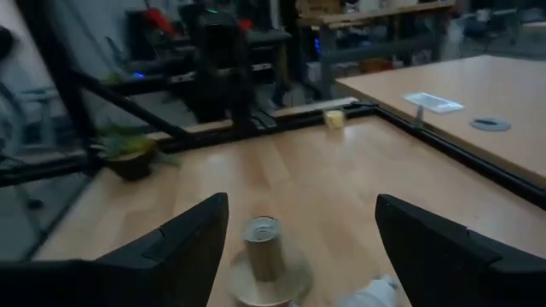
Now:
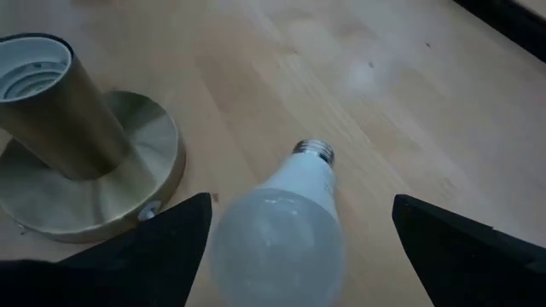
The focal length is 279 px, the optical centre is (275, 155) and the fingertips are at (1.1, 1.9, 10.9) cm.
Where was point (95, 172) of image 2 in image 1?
[269, 279]
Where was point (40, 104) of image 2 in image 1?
[264, 244]
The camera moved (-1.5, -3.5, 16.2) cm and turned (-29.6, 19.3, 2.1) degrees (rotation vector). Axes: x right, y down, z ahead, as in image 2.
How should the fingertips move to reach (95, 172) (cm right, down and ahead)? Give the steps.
Match in image 1: (269, 279)
Lens distortion: small
Corrected for the turn = (269, 279) rotated by (29.6, -19.3, -2.1) degrees = (175, 131)
Shift in x = 175 − 95 = 80 px
Pixels from centre = 175 − 275 = -100 px
Depth = (focal length × move right − pixels from centre × move ahead) / shift = (279 × (-1.5) − (-100) × 16.2) / 80 = (-418.5 − (-1620)) / 80 = 1201.5 / 80 = 15.0 cm
Right of the camera = (x − centre x) × depth / focal length = (95 − 275) × 15.0 / 279 = -9.7 cm
Down from the camera = (y − centre y) × depth / focal length = (172 − 155) × 15.0 / 279 = 0.9 cm
Offset = (right, down, depth) − fingertips = (-9.7, 0.9, 15.0) − (1.1, 1.9, 10.9) = (-10.8, -1.0, 4.1) cm
Would the fingertips close on that exact spot? no
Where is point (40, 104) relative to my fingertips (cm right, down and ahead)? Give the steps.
Match in image 1: (264, 244)
Lens distortion: small
Corrected for the turn = (264, 244) rotated by (29.6, -19.3, -2.1) degrees = (165, 98)
Shift in x = 165 − 40 = 125 px
Pixels from centre = 165 − 275 = -110 px
Depth = (focal length × move right − pixels from centre × move ahead) / shift = (279 × (-1.5) − (-110) × 16.2) / 125 = (-418.5 − (-1782)) / 125 = 1363.5 / 125 = 10.9 cm
Right of the camera = (x − centre x) × depth / focal length = (40 − 275) × 10.9 / 279 = -9.2 cm
Down from the camera = (y − centre y) × depth / focal length = (104 − 155) × 10.9 / 279 = -2.0 cm
Offset = (right, down, depth) − fingertips = (-9.2, -2.0, 10.9) − (1.1, 1.9, 10.9) = (-10.3, -3.9, 0.0) cm
Would the fingertips close on that exact spot? no
